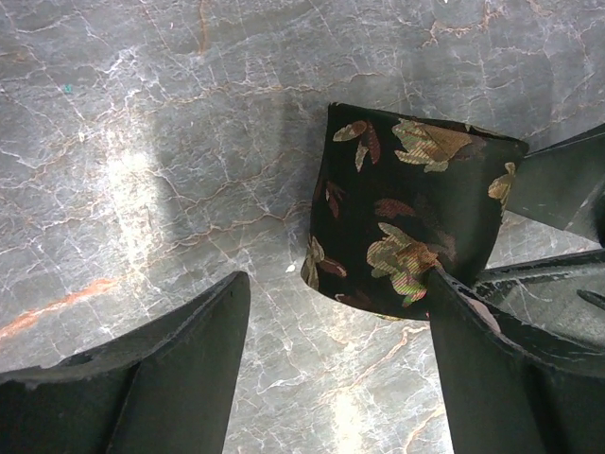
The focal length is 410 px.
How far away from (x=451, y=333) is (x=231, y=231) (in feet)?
0.384

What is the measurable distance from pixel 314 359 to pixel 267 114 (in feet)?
0.426

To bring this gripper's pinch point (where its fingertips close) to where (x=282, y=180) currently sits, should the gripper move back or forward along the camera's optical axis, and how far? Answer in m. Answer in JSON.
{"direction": "forward", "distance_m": 0.047}

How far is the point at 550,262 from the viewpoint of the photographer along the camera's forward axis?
0.409ft

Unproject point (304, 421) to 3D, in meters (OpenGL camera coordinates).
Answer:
(0.002, -0.110, -0.231)

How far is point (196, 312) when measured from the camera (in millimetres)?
105

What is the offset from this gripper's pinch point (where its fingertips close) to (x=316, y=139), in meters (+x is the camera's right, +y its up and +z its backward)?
(-0.006, 0.061, -0.046)

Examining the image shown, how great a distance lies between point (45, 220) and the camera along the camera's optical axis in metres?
0.178

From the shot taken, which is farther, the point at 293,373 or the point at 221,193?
the point at 293,373

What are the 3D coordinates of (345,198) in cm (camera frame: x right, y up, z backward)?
(1.6, 1.1, -15.0)

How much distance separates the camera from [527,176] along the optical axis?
0.647 feet

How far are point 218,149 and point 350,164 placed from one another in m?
0.068

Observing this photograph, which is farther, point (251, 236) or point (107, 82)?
point (251, 236)

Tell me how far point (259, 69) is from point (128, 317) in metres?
0.127

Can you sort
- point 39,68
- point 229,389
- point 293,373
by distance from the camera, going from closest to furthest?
point 229,389
point 39,68
point 293,373

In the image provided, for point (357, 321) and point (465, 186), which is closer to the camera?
point (465, 186)

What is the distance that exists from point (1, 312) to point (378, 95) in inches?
7.56

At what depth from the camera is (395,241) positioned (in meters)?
0.139

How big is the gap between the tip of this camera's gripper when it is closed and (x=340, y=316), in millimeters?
78

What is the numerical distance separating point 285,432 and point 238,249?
11.1cm

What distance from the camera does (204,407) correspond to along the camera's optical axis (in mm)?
101

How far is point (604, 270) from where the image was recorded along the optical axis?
0.374ft

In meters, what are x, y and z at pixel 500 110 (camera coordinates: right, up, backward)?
(0.108, 0.064, -0.212)

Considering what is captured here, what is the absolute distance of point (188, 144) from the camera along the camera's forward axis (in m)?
0.183

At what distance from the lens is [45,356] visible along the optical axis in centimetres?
19.1

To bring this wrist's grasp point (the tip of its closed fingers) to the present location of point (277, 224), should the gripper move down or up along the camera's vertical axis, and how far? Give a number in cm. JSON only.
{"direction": "up", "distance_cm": 2.0}

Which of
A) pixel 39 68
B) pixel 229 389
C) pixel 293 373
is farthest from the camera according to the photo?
pixel 293 373
